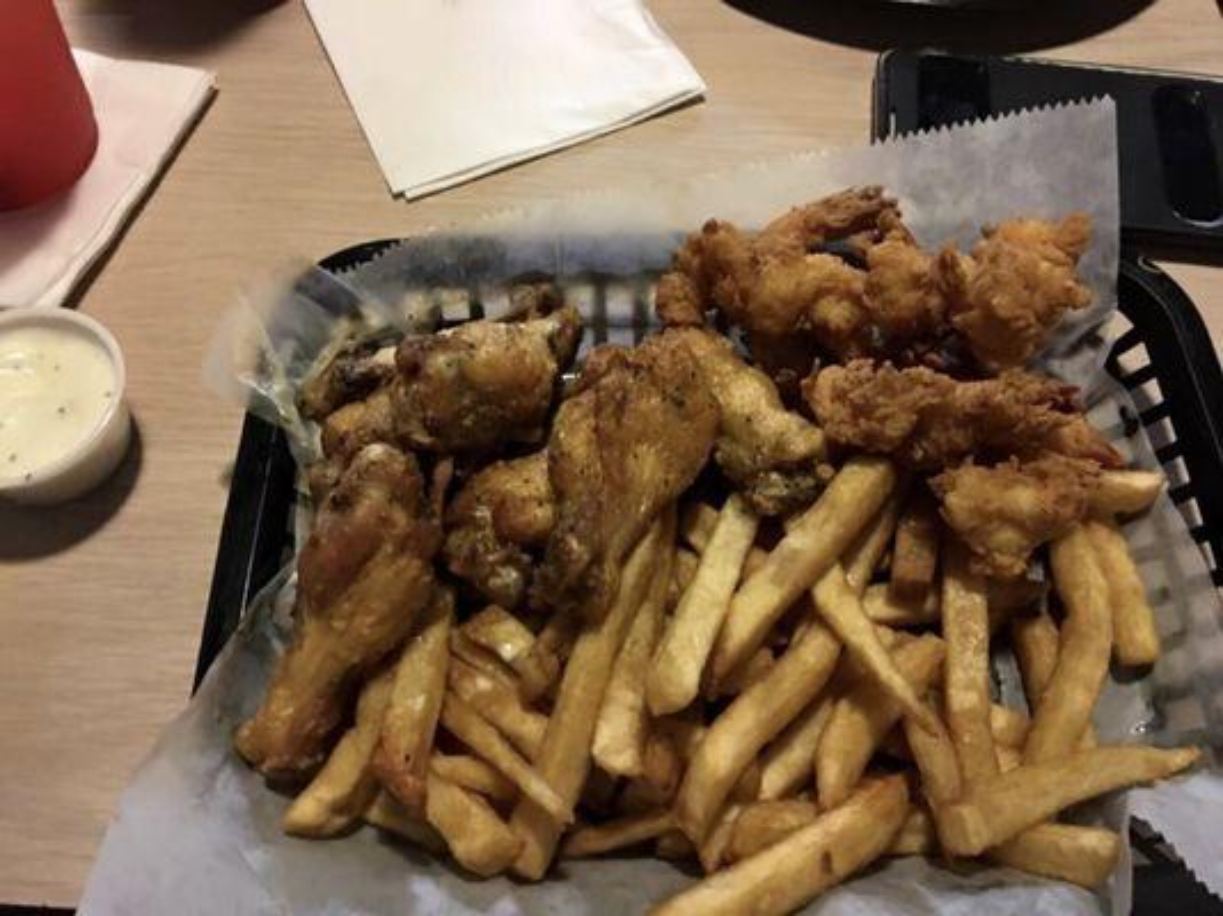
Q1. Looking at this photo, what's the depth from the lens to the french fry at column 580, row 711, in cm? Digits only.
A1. 48.5

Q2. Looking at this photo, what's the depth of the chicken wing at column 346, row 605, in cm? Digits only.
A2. 49.4

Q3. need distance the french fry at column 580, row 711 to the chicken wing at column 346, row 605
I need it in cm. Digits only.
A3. 6.7

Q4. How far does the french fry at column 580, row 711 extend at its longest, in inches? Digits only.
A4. 3.8

